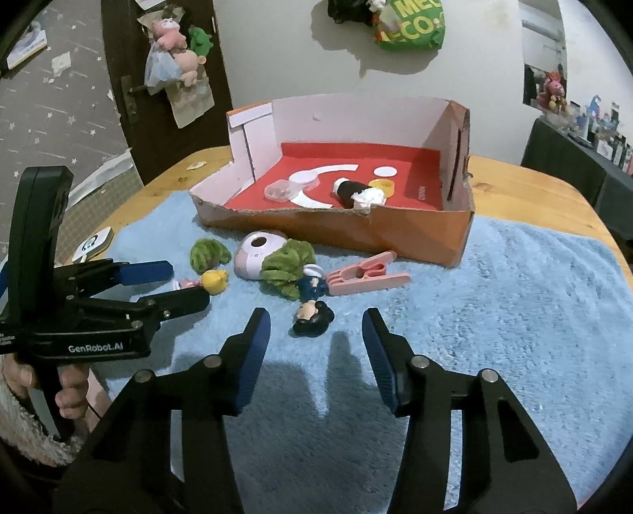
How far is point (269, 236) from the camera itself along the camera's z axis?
0.205m

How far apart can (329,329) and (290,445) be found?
0.267 feet

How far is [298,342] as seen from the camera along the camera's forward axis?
154 mm

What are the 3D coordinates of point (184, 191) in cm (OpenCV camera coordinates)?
(-22.7, -10.6, 37.4)

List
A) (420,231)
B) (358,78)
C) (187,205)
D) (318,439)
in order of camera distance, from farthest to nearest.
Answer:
(358,78), (187,205), (420,231), (318,439)

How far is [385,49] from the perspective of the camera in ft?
2.688

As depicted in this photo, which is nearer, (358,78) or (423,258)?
(423,258)

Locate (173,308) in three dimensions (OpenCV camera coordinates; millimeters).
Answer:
(-91, 36, 136)

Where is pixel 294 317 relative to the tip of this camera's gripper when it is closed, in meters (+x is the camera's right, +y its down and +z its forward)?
(-0.016, 0.010, 0.040)

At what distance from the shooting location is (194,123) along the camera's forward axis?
1.160 m

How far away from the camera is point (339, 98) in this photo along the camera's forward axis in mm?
308

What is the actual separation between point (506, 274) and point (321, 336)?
166mm

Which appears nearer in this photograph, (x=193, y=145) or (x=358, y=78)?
(x=358, y=78)

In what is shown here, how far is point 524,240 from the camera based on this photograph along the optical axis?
0.607 feet

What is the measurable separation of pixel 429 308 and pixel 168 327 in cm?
20.6

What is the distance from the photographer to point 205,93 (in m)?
1.131

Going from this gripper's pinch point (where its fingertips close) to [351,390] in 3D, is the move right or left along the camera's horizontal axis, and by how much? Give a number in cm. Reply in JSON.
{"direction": "right", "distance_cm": 2.0}

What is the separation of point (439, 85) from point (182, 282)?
133.0 centimetres

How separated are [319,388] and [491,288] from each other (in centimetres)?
15.0

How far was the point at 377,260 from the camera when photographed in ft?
0.612

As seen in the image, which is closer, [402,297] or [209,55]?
[402,297]

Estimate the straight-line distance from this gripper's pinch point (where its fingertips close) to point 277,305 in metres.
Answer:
0.058

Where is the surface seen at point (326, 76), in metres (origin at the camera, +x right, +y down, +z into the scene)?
(0.064, -0.966, 1.084)

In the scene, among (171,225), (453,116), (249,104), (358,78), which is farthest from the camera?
(249,104)

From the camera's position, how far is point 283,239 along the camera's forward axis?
0.678ft

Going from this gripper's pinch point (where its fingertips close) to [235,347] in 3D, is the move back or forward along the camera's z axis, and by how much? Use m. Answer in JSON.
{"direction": "back", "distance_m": 0.045}

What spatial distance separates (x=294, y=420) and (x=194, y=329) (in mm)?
106
